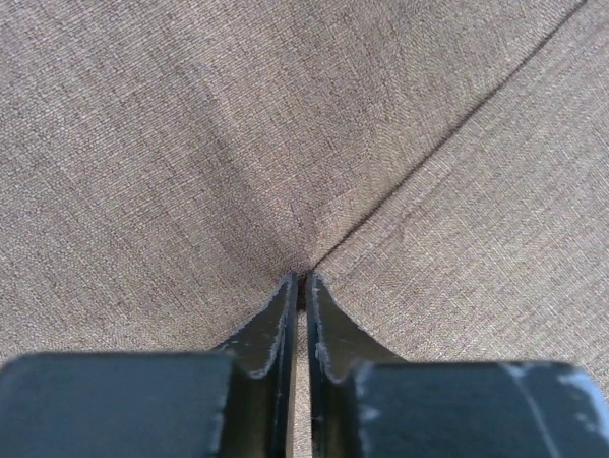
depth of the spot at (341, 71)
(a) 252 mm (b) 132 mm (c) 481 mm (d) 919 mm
(b)
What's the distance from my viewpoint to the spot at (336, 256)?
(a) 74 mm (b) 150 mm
(b)
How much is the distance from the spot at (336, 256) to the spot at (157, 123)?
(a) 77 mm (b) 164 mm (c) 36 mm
(a)
